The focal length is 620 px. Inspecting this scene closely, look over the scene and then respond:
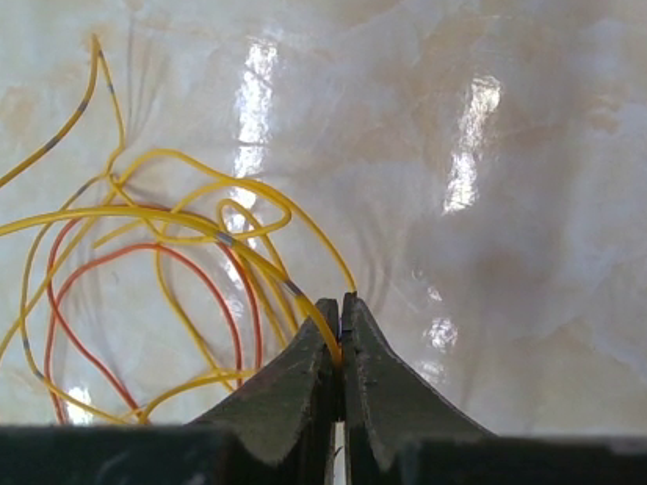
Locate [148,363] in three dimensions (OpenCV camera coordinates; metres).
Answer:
(-0.066, 0.046, 0.235)

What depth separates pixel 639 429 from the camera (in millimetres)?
165

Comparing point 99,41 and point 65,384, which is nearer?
point 99,41

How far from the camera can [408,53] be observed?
6.71 inches

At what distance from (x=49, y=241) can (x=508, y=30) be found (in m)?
0.185

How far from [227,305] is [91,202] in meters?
0.066

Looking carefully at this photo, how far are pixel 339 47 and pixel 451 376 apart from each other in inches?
4.09

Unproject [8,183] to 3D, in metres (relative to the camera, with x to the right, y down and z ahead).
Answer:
(-0.123, -0.023, 0.246)

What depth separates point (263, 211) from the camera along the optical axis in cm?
20.0

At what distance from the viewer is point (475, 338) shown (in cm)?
18.0

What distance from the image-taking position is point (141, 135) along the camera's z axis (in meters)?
0.215

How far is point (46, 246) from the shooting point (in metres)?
0.245

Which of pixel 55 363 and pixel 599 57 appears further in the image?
pixel 55 363

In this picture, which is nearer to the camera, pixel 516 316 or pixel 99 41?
pixel 516 316

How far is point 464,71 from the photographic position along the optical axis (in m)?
0.165

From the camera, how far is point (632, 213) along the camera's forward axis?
0.508 ft

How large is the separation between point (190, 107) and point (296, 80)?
0.040 meters
